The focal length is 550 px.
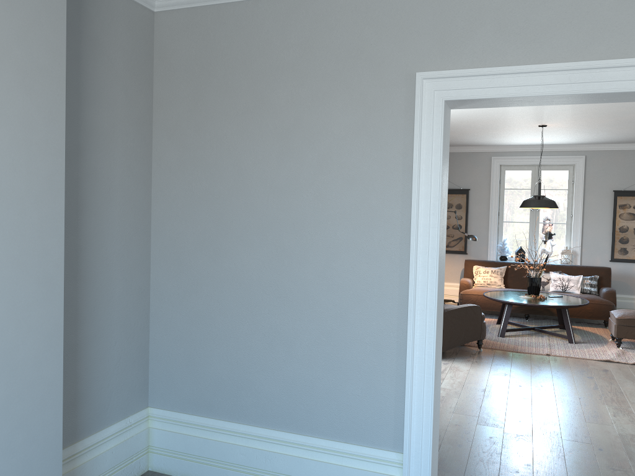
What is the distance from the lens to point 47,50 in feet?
7.01

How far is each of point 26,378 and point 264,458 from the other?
4.39ft

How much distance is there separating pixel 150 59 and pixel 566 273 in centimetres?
732

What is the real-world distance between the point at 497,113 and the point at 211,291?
15.2 ft

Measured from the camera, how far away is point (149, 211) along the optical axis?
3.18 m

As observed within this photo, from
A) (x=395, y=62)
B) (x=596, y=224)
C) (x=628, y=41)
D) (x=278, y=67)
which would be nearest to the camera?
(x=628, y=41)

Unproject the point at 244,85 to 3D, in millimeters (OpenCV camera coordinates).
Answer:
(-393, -801, 2963)

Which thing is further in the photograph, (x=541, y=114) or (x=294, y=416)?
(x=541, y=114)

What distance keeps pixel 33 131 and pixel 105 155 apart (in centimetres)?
74

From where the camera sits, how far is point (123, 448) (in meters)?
2.99

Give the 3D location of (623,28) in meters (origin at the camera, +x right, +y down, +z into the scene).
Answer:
(1.29, -0.87, 2.32)

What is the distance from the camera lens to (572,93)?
2381 millimetres

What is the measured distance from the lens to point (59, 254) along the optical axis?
2230 millimetres

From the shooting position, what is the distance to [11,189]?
2014 millimetres

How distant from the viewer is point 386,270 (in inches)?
107

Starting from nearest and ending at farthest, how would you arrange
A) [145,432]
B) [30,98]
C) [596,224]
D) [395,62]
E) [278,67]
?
[30,98] → [395,62] → [278,67] → [145,432] → [596,224]

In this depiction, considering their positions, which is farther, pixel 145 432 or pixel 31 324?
pixel 145 432

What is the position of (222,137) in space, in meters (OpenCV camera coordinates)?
(-0.52, -0.53, 3.02)

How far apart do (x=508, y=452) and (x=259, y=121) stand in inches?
104

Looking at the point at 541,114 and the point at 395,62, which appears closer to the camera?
the point at 395,62

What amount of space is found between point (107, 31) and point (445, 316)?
4.37 meters

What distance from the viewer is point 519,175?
9.28 m

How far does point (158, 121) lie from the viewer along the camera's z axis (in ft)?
10.4
